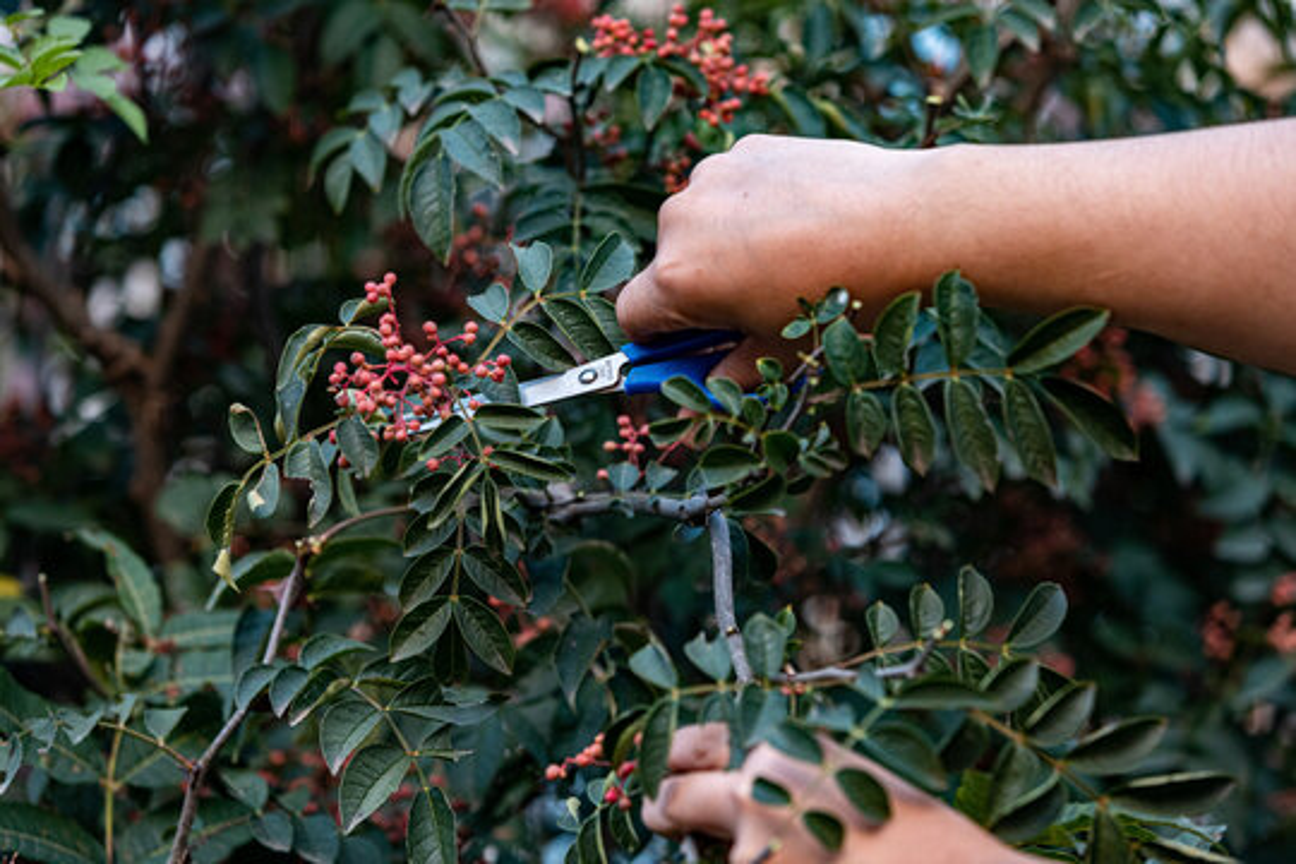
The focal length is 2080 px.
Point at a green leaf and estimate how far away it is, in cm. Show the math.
Pixel: (1174, 793)
Opposite edges: (1110, 798), (1234, 786)
Apparent size = √((1234 − 1110)² + (798 − 786)²) = 125 px
True size ≈ 3.7 cm
Distance = focal length × true size ÷ apparent size = 2080 × 3.7 ÷ 125 = 61.6 cm
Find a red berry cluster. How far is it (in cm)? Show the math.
Pixel: (411, 373)
Opposite edges: (330, 380), (510, 363)
Apparent size = √((510 − 330)² + (380 − 363)²) = 181 px
True size ≈ 6.0 cm
Distance = focal length × true size ÷ apparent size = 2080 × 6.0 ÷ 181 = 69.0 cm
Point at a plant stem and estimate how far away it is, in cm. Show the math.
Pixel: (726, 591)
Opposite edges: (714, 510), (740, 685)
Apparent size = √((740 − 714)² + (685 − 510)²) = 177 px
True size ≈ 5.8 cm
Distance = focal length × true size ÷ apparent size = 2080 × 5.8 ÷ 177 = 68.2 cm
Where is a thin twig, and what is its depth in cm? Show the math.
Pixel: (613, 502)
Opposite edges: (517, 498), (723, 505)
Apparent size = √((723 − 517)² + (505 − 498)²) = 206 px
True size ≈ 7.4 cm
Distance = focal length × true size ÷ apparent size = 2080 × 7.4 ÷ 206 = 74.7 cm
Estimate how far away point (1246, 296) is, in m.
0.657
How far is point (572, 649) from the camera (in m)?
0.777
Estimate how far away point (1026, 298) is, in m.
0.670
